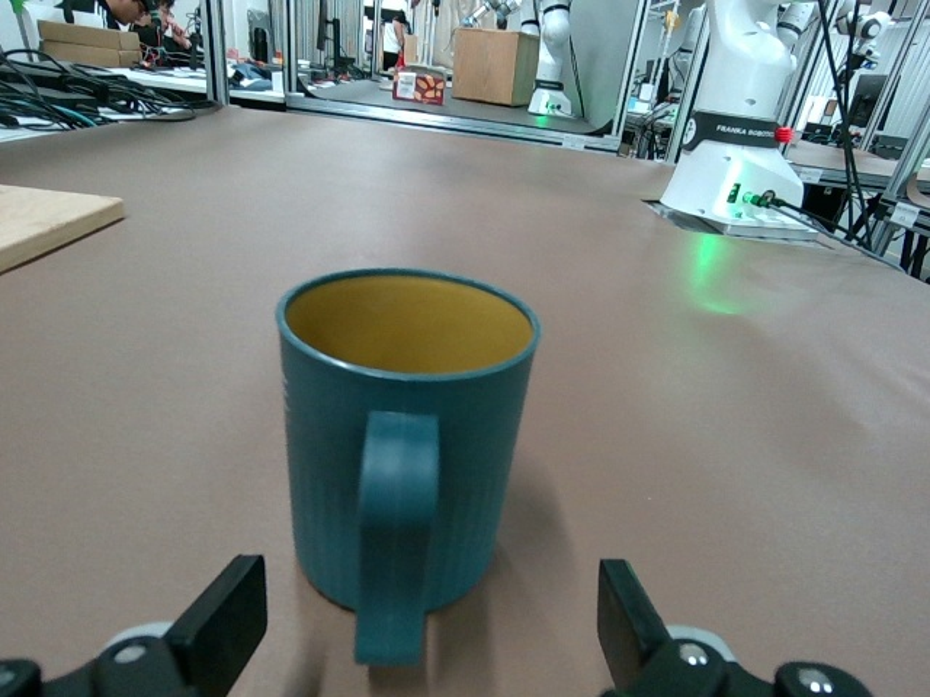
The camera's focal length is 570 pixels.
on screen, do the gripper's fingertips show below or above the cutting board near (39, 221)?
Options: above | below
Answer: below
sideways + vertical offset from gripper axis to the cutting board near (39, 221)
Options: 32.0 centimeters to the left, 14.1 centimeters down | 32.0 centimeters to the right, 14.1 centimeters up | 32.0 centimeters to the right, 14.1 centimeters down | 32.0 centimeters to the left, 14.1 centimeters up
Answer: 32.0 centimeters to the left, 14.1 centimeters up
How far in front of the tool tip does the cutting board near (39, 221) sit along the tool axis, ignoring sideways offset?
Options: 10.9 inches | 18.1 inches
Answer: 10.9 inches
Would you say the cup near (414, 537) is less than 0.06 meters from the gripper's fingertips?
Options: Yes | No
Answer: Yes
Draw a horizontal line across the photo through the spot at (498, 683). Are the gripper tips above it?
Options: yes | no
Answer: yes
